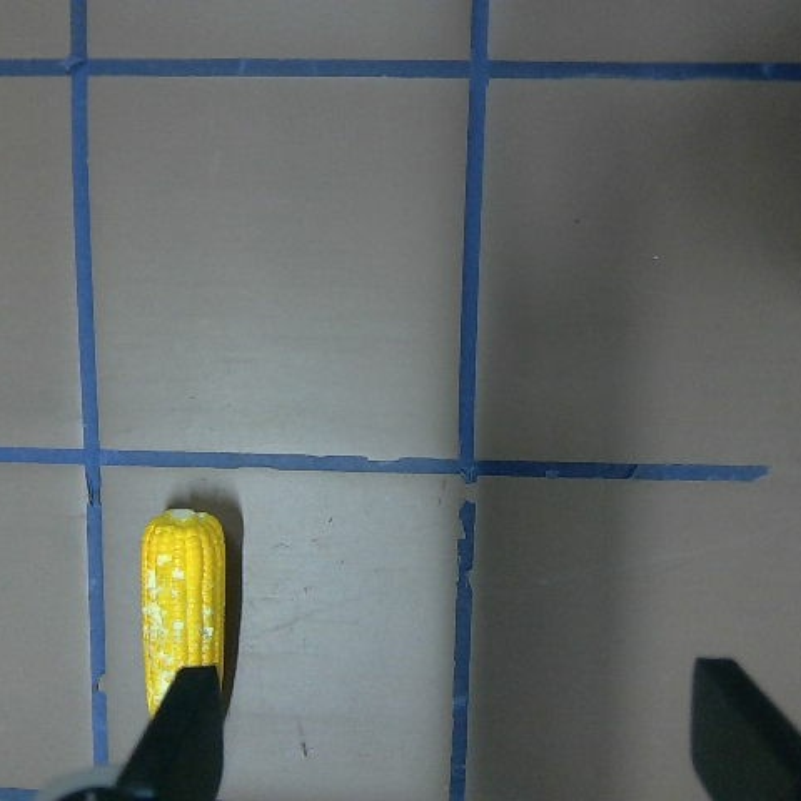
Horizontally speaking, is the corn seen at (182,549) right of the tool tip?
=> no
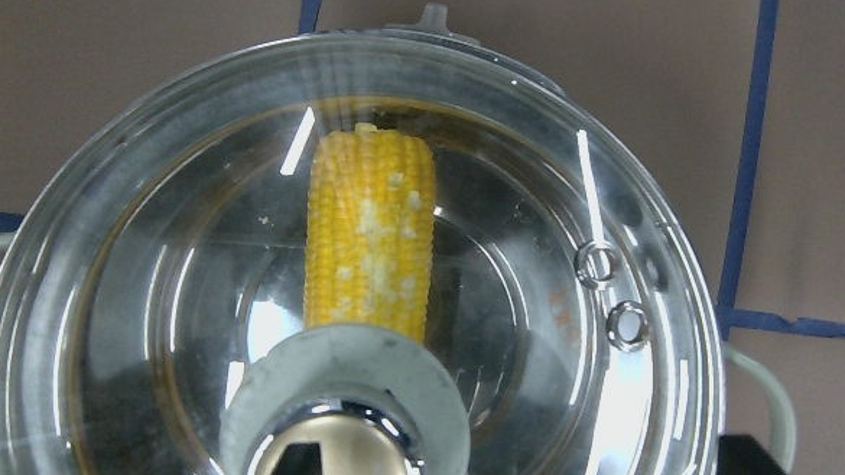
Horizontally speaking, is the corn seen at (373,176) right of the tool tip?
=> no
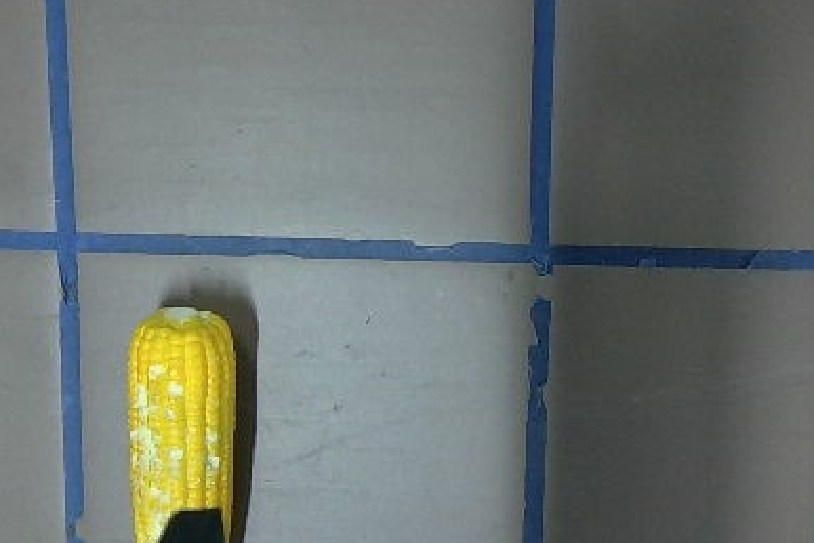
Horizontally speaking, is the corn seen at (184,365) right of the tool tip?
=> no
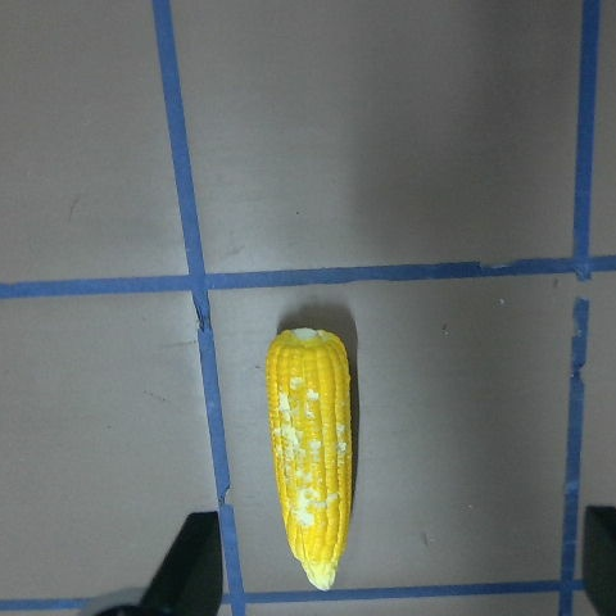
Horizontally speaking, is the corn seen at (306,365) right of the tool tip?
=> no
